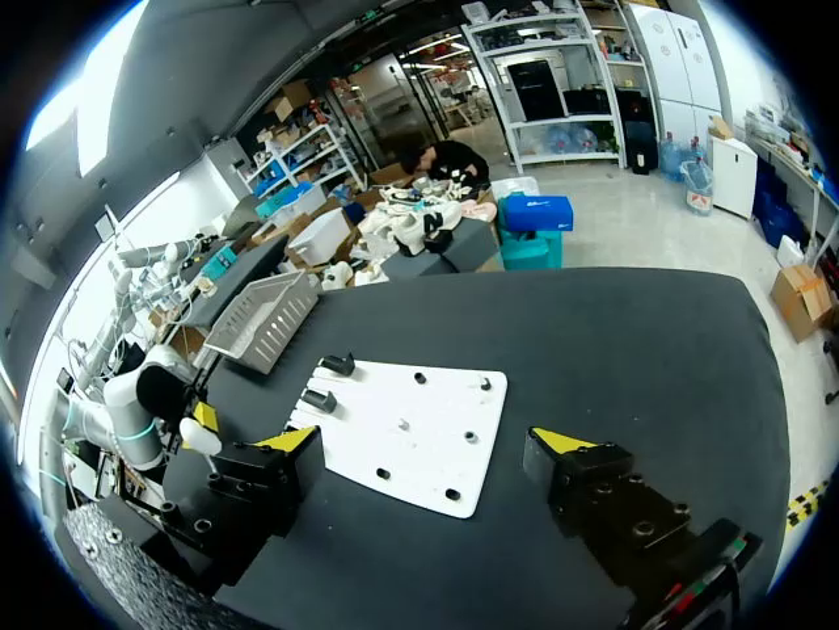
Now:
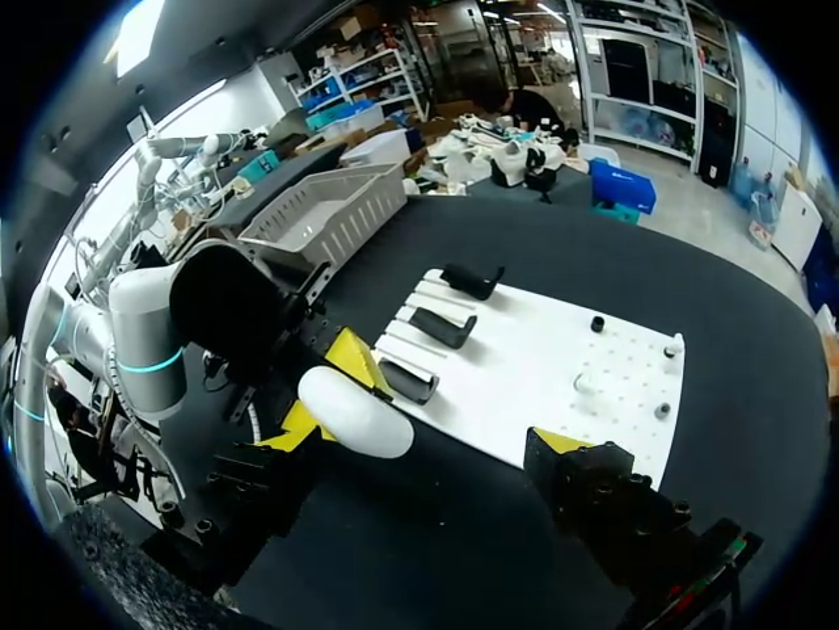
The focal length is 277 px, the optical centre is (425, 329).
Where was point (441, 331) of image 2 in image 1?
[318, 403]
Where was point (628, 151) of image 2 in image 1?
[557, 170]
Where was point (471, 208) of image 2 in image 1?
[360, 296]
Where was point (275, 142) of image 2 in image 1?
[235, 231]
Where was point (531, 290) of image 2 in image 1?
[382, 361]
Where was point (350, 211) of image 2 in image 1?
[272, 320]
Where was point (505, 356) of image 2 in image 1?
[358, 413]
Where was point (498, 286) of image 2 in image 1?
[358, 363]
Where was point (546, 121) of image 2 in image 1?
[455, 173]
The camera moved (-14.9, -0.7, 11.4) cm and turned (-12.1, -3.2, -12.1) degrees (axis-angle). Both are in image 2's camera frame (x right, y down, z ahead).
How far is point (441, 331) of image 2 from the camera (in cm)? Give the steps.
Same point in image 1: (318, 403)
Lens distortion: too large to triangulate
Estimated depth ≈ 24.4 cm
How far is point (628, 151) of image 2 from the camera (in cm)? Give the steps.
Same point in image 1: (557, 170)
Lens distortion: too large to triangulate
Estimated depth ≈ 173.7 cm
